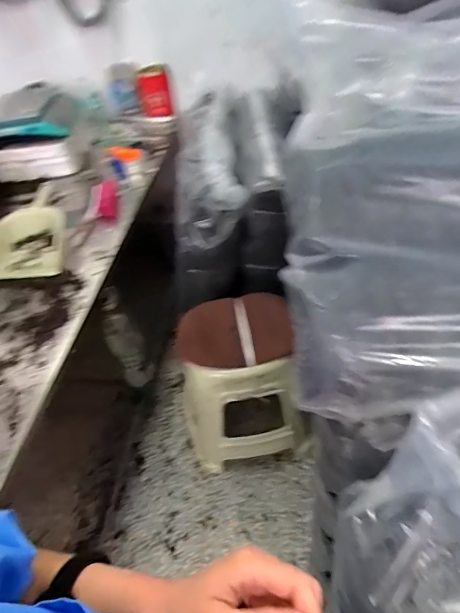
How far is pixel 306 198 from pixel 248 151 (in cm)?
96.6

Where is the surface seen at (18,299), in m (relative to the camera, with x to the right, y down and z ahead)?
(-0.616, -0.020, 1.178)

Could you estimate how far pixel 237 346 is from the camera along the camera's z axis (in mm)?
1325

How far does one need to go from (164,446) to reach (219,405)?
0.52 metres

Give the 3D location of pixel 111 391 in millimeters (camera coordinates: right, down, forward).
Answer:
(-513, 371, 1749)

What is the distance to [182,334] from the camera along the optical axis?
1370mm

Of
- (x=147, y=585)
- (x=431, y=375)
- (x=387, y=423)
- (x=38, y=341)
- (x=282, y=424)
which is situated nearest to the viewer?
(x=147, y=585)

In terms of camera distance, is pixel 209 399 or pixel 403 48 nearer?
pixel 403 48

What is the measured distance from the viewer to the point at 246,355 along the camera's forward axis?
1.30 metres

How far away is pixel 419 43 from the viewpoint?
0.64 meters

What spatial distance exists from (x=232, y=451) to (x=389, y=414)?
86.1 centimetres

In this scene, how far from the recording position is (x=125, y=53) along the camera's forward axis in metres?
2.08

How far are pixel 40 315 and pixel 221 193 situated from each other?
25.58 inches

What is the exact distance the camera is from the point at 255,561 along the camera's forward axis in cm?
27.5

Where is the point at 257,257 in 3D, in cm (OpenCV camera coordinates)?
(10.0, -18.2, 149.6)

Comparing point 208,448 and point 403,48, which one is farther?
point 208,448

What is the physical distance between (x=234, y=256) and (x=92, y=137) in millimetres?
1384

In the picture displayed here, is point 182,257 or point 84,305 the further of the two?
point 182,257

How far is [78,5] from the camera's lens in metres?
1.60

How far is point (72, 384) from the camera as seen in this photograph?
5.815 feet

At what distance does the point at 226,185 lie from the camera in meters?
1.27

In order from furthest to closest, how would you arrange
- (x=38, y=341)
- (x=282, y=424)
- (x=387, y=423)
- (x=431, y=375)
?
(x=282, y=424)
(x=38, y=341)
(x=387, y=423)
(x=431, y=375)

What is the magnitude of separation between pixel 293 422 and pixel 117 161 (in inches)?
54.60
